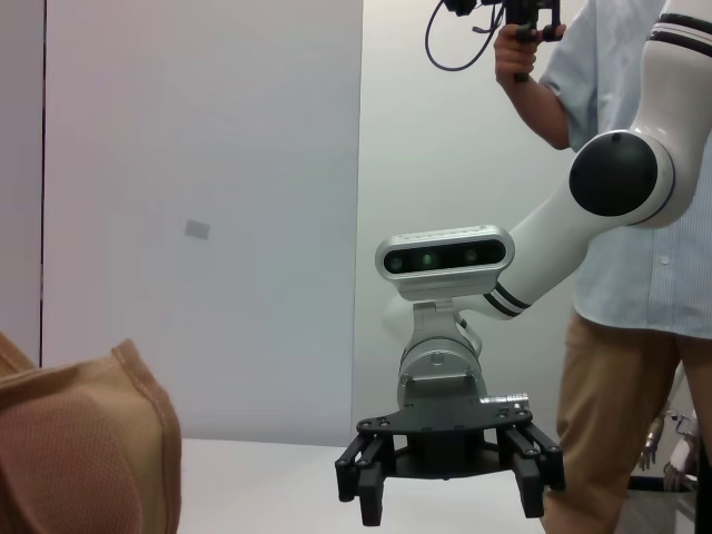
point (183, 201) observed depth:
34 inches.
viewer distance to point (294, 335):
34 inches.
direct distance point (130, 29)–point (267, 328):
16 inches.
depth to point (85, 119):
34 inches.
